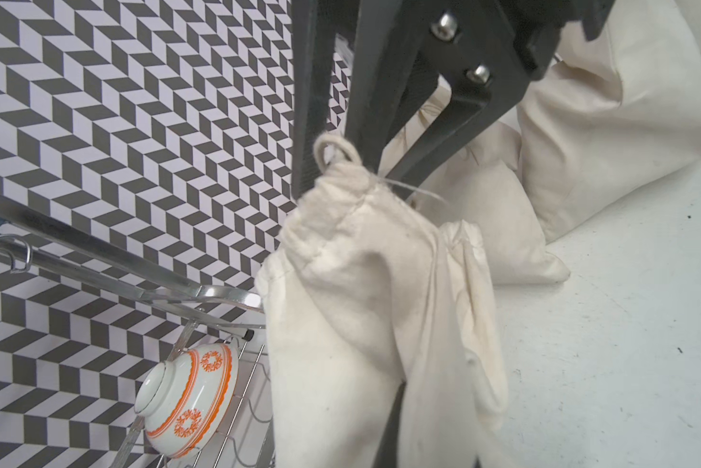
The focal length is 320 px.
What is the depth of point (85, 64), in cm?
41.4
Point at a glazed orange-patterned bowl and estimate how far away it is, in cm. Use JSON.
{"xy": [188, 386], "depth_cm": 35.4}
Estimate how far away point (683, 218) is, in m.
0.25
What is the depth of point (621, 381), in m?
0.23
